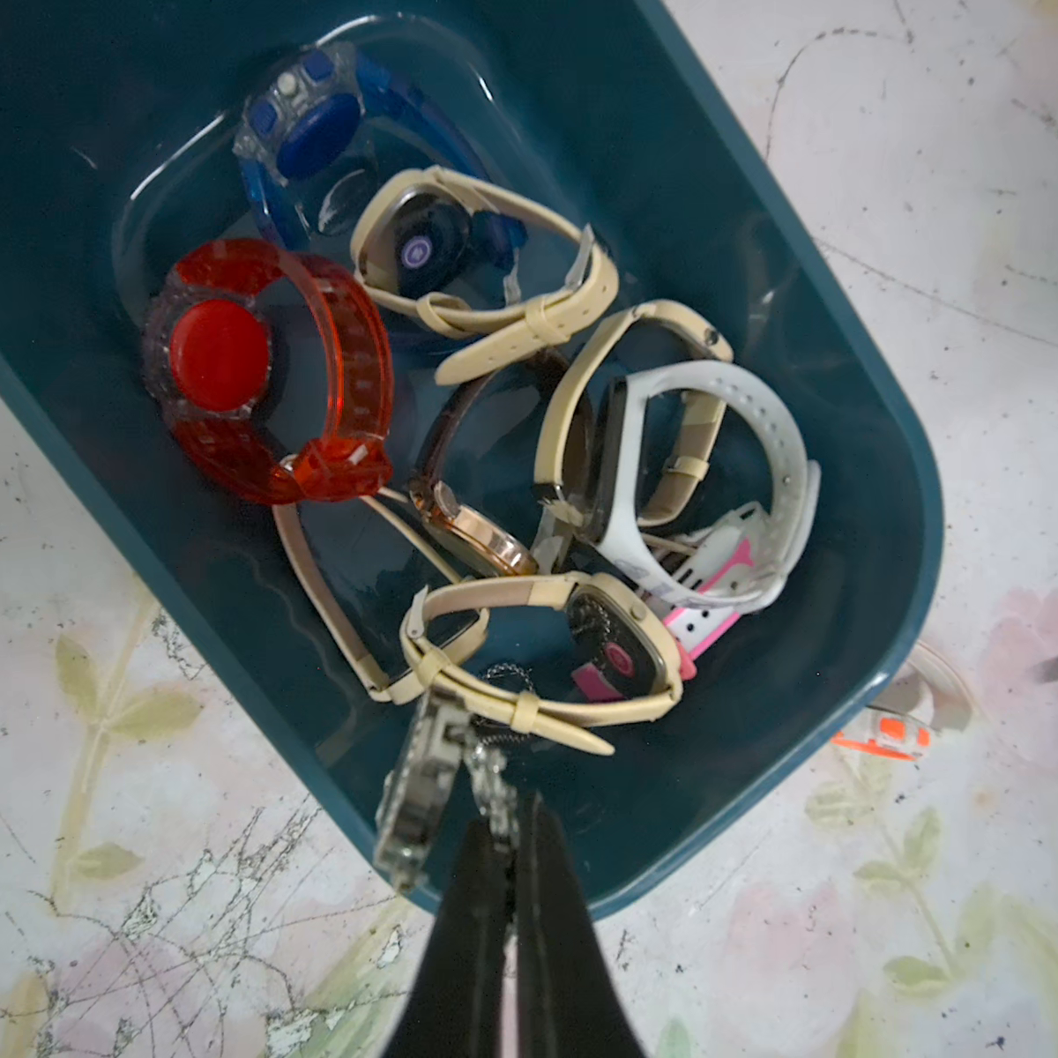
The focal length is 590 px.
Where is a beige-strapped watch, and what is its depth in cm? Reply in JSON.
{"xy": [540, 321], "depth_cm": 14.7}
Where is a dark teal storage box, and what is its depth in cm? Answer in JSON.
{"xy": [40, 100], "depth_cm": 14.7}
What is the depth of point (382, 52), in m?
0.185
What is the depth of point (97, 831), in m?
0.196
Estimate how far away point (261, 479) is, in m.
0.158
